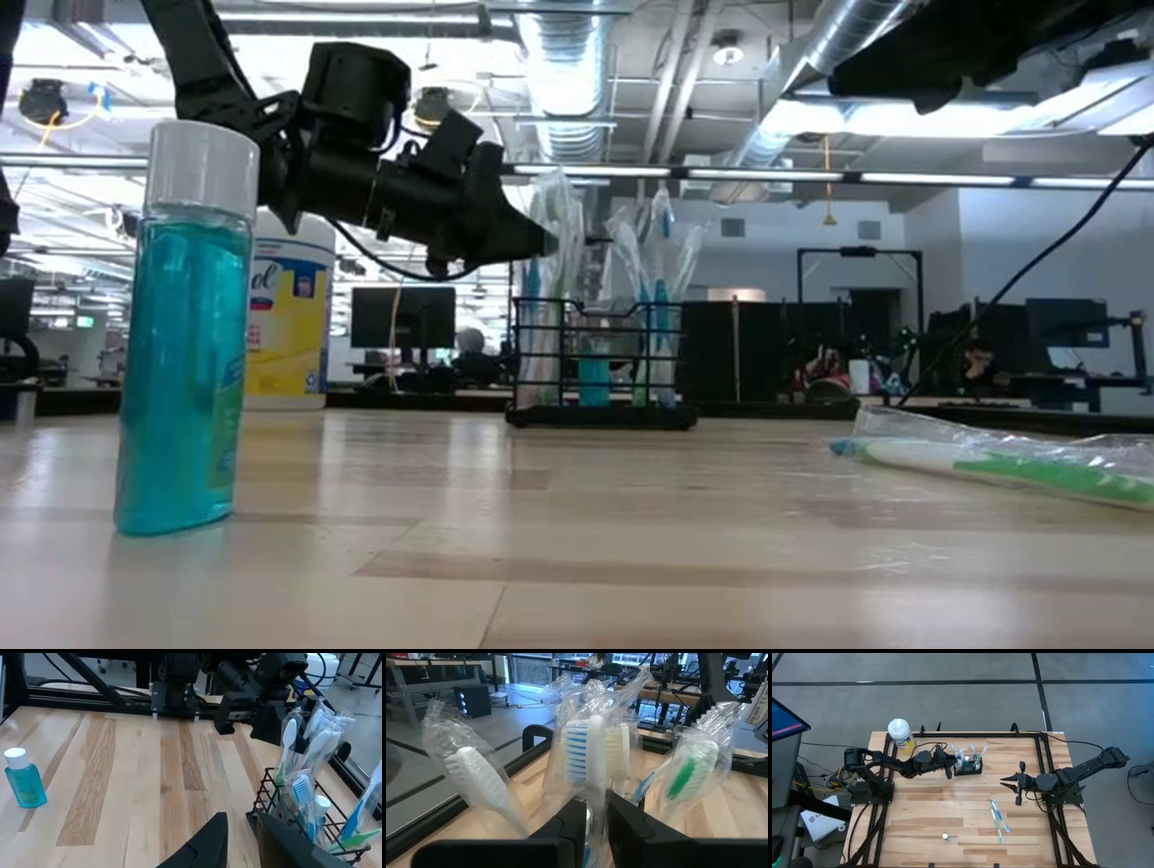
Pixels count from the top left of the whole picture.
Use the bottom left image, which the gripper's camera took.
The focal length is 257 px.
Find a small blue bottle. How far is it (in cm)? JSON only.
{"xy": [24, 778], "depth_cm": 34.3}
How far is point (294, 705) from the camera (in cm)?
34.6
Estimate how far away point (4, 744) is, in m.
0.47
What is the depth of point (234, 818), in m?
0.43
